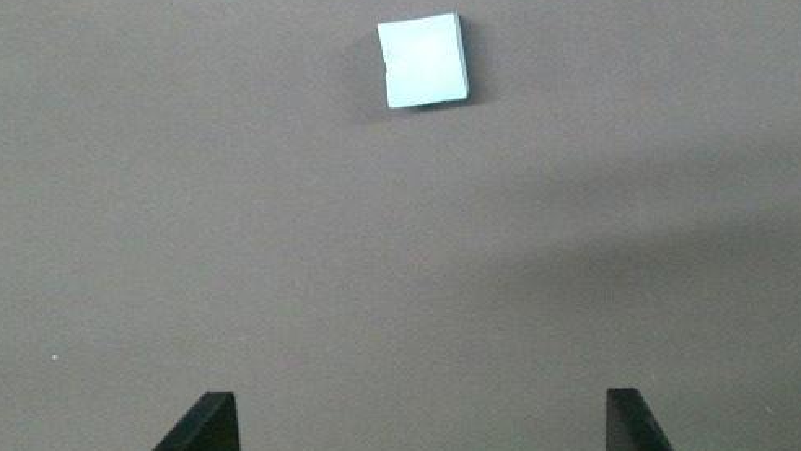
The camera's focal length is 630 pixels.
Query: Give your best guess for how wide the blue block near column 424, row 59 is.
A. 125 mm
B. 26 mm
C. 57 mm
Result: C. 57 mm
